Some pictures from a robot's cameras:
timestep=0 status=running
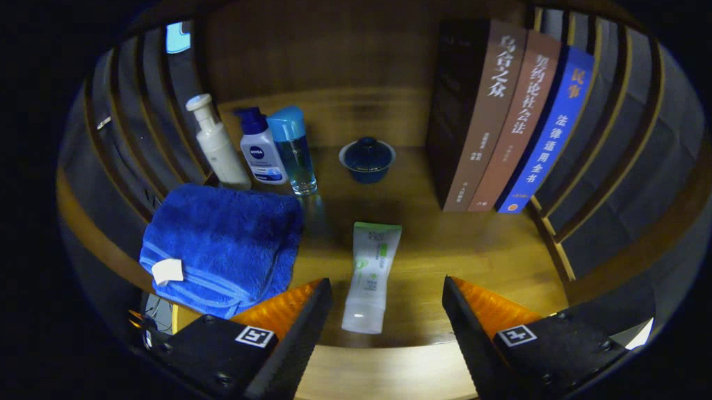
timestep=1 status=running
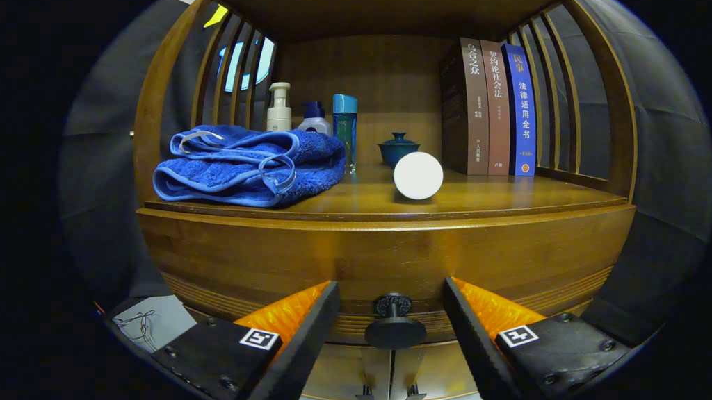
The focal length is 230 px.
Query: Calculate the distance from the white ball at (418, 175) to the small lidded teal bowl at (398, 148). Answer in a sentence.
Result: The distance is about 21.5 centimeters.
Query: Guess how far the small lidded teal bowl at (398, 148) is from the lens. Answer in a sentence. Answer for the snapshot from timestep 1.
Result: It's about 35.9 centimeters away.
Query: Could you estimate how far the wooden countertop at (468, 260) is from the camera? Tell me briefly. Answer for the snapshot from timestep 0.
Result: Around 23.3 centimeters.
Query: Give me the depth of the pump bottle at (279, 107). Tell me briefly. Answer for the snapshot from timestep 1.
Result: 34.3 centimeters or so.
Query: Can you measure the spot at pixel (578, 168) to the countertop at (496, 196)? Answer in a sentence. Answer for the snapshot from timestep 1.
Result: I'd say 19.8 centimeters.
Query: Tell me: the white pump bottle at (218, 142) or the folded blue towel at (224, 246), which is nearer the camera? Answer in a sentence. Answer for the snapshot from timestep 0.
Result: The folded blue towel is nearer.
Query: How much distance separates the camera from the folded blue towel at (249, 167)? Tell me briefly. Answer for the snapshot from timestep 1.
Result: About 16.2 centimeters.
